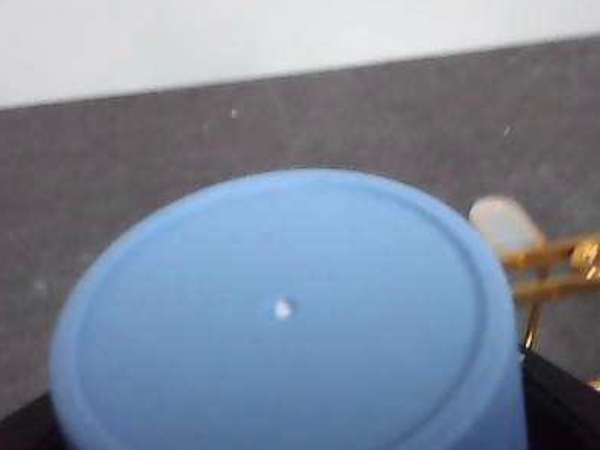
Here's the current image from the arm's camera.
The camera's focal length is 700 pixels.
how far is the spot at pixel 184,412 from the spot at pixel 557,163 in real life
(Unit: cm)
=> 51.2 centimetres.
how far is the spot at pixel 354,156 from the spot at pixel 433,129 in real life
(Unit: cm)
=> 7.7 centimetres.
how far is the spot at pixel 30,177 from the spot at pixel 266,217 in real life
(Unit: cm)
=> 50.4 centimetres.
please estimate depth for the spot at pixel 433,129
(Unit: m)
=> 0.585 metres.
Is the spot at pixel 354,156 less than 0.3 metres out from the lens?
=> No.
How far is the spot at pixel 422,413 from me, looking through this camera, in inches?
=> 3.0 inches.
